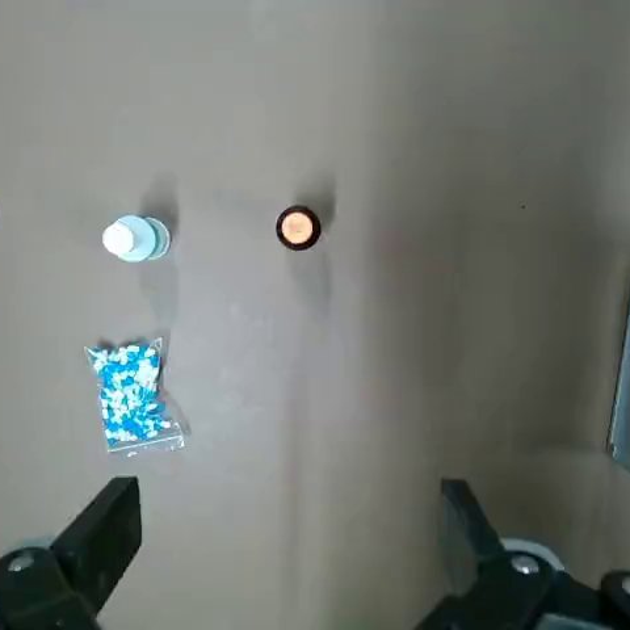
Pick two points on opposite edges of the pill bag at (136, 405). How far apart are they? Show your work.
Real size ≈ 12.9 cm
Endpoints: (124, 345), (146, 449)
Apparent size = √((146 - 124)² + (449 - 345)²) = 106 px
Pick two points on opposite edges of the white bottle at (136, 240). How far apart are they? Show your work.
Real size ≈ 4.4 cm
Endpoints: (136, 217), (136, 261)
Apparent size = 261 - 217 = 44 px
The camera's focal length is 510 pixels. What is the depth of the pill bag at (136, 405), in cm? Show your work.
Distance = focal length · real size / apparent size = 510 · 12.9 / 106 = 62.1 cm
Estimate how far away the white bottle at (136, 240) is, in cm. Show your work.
Distance = focal length · real size / apparent size = 510 · 4.4 / 44 = 51.0 cm
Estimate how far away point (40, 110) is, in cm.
54.9
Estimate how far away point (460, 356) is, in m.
0.598
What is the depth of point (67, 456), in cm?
61.3
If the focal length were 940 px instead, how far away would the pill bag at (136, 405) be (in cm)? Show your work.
Distance = focal length · real size / apparent size = 940 · 12.9 / 106 = 114.4 cm
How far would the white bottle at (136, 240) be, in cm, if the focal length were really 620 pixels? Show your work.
Distance = focal length · real size / apparent size = 620 · 4.4 / 44 = 62.0 cm
